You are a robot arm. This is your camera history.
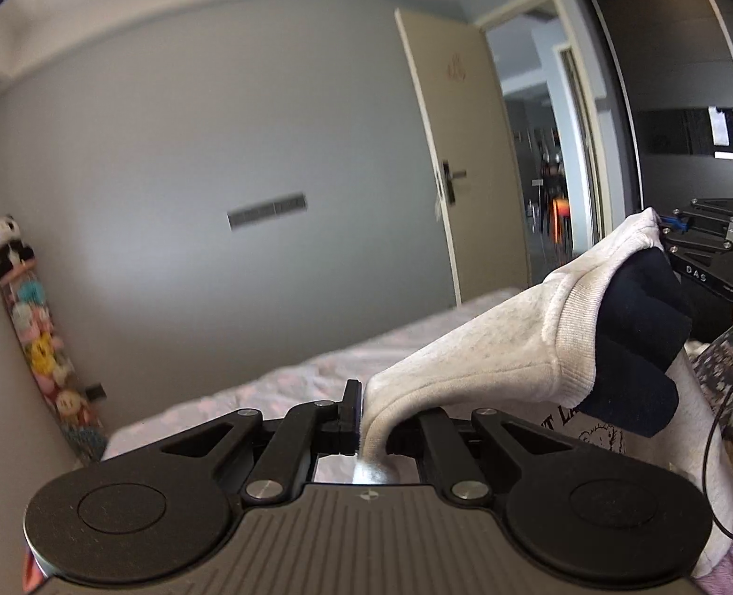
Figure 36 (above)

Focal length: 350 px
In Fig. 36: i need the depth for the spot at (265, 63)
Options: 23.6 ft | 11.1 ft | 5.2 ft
5.2 ft
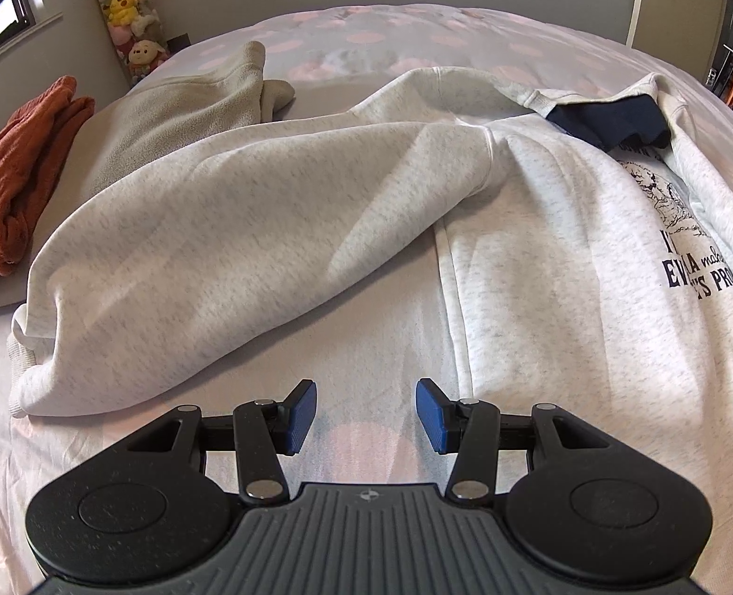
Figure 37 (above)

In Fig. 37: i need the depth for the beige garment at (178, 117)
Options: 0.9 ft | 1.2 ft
0.9 ft
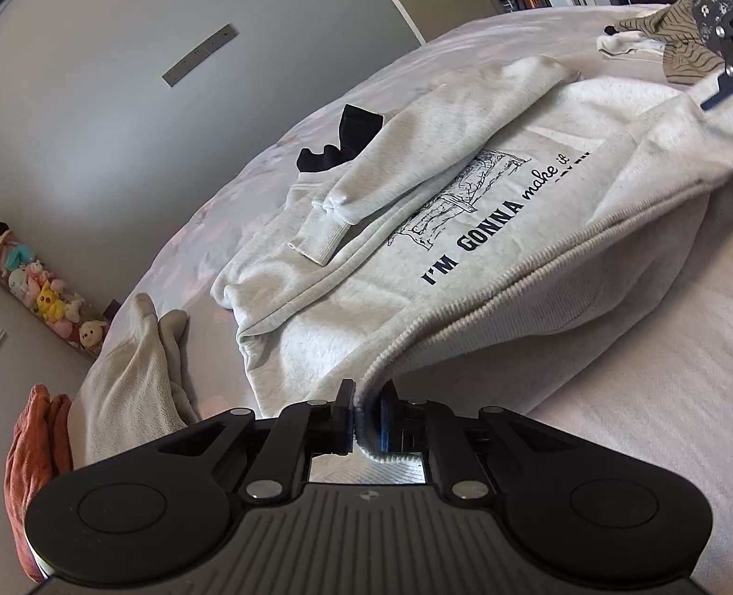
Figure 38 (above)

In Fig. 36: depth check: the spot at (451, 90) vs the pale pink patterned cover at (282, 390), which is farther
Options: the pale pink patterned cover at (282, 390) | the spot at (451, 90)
the spot at (451, 90)
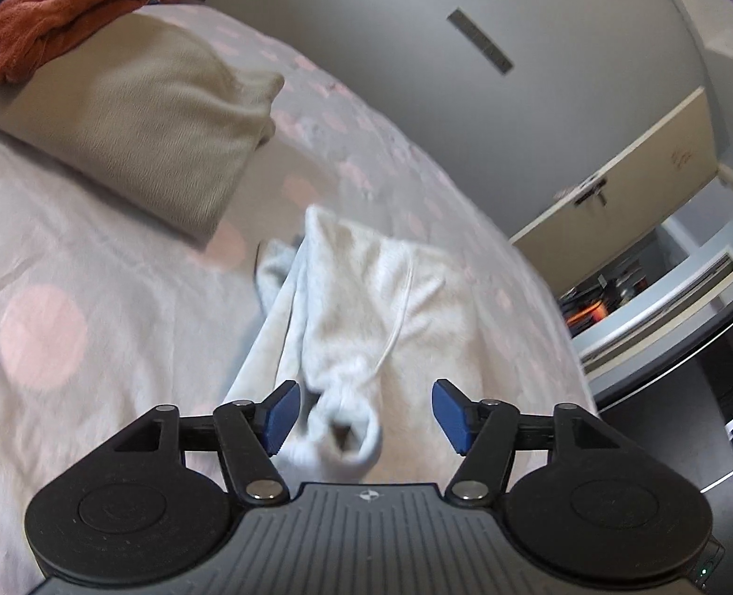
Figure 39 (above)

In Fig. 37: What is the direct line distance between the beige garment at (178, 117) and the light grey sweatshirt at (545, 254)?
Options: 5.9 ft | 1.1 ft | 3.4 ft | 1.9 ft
1.1 ft
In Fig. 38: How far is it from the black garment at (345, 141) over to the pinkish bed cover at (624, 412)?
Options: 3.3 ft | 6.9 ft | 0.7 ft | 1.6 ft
1.6 ft
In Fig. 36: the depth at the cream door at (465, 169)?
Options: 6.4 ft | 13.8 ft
6.4 ft
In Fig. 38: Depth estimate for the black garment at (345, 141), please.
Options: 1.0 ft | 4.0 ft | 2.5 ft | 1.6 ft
1.6 ft
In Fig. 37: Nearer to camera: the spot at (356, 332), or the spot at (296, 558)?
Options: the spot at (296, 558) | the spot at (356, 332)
the spot at (296, 558)
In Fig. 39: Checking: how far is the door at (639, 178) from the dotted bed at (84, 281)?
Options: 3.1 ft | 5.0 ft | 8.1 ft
8.1 ft
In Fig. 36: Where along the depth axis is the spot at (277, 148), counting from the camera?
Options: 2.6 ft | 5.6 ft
5.6 ft
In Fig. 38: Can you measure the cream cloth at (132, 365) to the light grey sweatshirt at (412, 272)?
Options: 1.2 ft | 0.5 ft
1.2 ft
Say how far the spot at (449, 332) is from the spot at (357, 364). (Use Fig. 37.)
0.2 ft.
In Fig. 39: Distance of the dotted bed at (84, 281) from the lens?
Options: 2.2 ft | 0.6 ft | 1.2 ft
0.6 ft
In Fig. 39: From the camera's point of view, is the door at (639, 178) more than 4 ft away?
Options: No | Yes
Yes
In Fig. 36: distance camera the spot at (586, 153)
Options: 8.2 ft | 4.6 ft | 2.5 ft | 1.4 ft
8.2 ft
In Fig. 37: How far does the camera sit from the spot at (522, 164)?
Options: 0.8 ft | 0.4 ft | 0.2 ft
0.8 ft
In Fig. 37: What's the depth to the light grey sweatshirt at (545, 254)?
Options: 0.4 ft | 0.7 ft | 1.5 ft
0.7 ft
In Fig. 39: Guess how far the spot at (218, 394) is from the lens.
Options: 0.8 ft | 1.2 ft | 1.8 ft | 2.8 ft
0.8 ft
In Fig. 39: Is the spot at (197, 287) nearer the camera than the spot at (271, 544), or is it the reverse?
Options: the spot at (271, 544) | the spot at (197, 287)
the spot at (271, 544)
